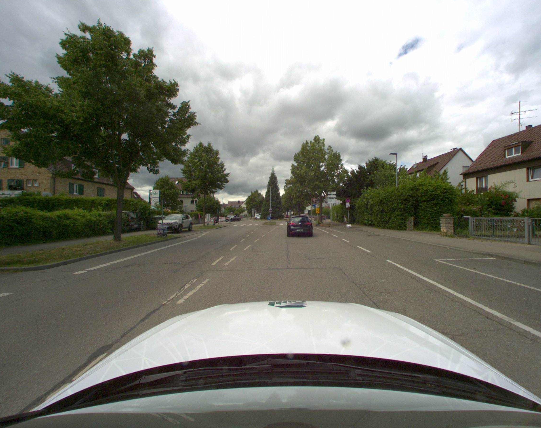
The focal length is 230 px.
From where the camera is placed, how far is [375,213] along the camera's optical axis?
20.3 meters

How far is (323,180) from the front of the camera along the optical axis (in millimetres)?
28254

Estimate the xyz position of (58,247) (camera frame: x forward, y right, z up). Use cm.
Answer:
(1204, -1033, -160)

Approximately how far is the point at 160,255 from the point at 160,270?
8.84ft

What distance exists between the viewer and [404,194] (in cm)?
1670

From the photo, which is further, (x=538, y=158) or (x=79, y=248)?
(x=538, y=158)

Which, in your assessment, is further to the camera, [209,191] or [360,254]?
[209,191]

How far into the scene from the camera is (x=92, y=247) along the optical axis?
36.9ft

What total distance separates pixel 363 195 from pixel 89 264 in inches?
854

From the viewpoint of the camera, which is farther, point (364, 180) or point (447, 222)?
point (364, 180)

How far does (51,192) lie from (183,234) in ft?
70.9

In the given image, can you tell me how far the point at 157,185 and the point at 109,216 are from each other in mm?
42839

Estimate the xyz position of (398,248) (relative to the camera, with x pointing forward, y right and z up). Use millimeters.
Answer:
(9518, 5483, -1449)

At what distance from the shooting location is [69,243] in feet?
44.2

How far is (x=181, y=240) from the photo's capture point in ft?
49.2

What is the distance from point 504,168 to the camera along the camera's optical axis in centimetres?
2205

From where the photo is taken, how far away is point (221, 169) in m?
29.5

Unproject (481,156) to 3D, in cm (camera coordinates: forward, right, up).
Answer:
(2672, 2586, 697)

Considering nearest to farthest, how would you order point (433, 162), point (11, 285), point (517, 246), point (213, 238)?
point (11, 285) < point (517, 246) < point (213, 238) < point (433, 162)

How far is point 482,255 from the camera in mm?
7509

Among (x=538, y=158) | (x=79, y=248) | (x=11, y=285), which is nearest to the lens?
(x=11, y=285)

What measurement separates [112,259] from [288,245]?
7073 millimetres

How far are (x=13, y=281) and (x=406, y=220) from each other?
64.8 ft
